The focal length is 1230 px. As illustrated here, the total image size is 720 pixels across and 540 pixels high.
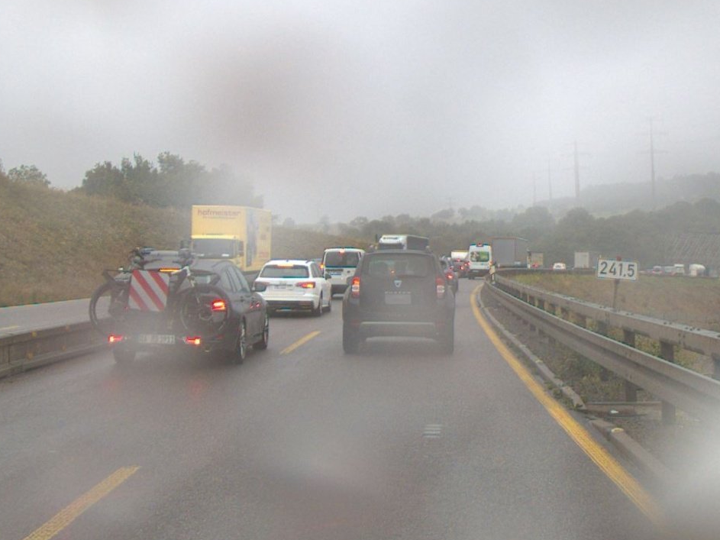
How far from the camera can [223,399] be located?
43.1 ft

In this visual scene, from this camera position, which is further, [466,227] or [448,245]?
[448,245]

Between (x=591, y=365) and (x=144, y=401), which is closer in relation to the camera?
(x=144, y=401)

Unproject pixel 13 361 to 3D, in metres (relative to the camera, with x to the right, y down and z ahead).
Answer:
(-4.34, 1.09, 15.70)

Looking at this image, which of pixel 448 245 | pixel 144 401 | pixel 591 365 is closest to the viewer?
pixel 144 401

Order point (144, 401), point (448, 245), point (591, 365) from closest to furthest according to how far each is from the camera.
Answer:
point (144, 401) < point (591, 365) < point (448, 245)

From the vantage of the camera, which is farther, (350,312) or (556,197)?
(350,312)

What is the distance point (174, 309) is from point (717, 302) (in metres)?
7.02

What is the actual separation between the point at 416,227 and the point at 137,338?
502 centimetres

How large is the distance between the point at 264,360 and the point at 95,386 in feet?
7.04

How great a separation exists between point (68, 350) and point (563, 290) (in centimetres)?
636

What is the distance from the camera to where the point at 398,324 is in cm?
1900

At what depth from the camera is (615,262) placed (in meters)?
15.8

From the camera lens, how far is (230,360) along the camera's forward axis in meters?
16.1

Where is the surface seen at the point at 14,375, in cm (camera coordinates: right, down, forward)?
(-429, 125, 1559)

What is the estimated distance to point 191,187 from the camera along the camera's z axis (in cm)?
1638

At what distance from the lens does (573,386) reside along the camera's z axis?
13.9m

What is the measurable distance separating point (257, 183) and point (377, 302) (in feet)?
11.9

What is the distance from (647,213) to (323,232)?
13.9 feet

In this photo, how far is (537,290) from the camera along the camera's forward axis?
52.4 ft

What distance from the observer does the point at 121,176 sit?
1592 cm

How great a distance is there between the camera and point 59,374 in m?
15.8

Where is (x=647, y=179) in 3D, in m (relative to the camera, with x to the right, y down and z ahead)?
(3.71, -1.12, 15.71)
